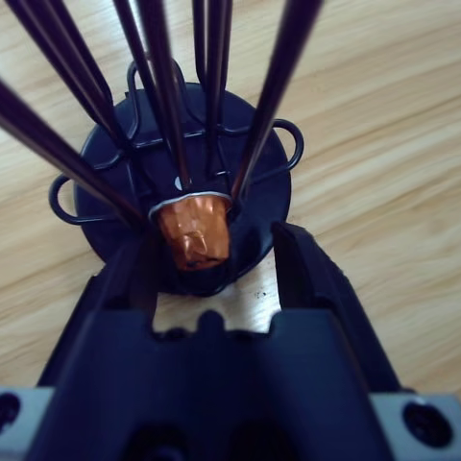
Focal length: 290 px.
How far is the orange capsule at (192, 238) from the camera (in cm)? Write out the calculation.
True size ≈ 3.0 cm
Endpoints: (188, 194), (196, 270)
Size in pixels = √((196 - 188)² + (270 - 194)²) = 76 px
Depth = focal length × true size / size in pixels = 290 × 3.0 / 76 = 11.4 cm
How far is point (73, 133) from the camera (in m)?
0.157
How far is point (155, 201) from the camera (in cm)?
14.3
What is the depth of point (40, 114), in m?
0.158
